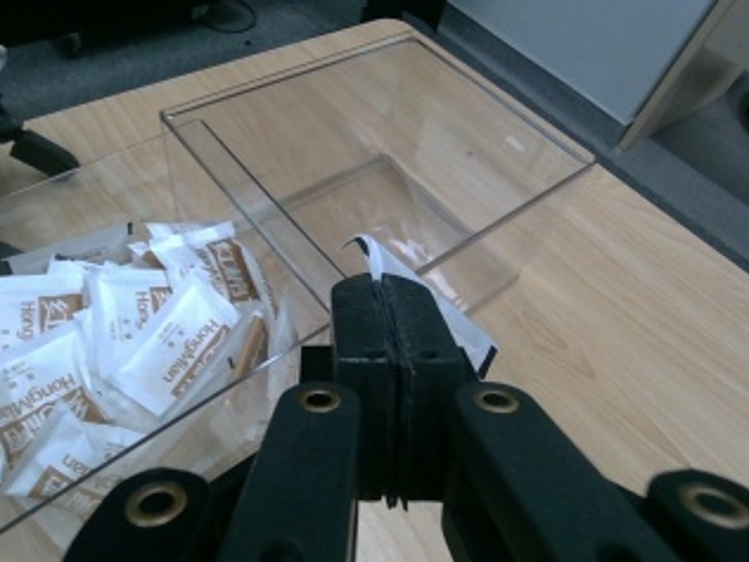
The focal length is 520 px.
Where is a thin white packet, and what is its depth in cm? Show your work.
Position in the image: (162, 361)
Opposite edges: (131, 397), (219, 297)
Size in pixels = sqrt((219 - 131)^2 + (397 - 297)^2) = 133 px
True size ≈ 6.4 cm
Depth = focal length * true size / size in pixels = 520 * 6.4 / 133 = 25.0 cm
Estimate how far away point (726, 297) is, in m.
0.390
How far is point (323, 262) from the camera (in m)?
0.230
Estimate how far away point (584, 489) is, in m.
0.054
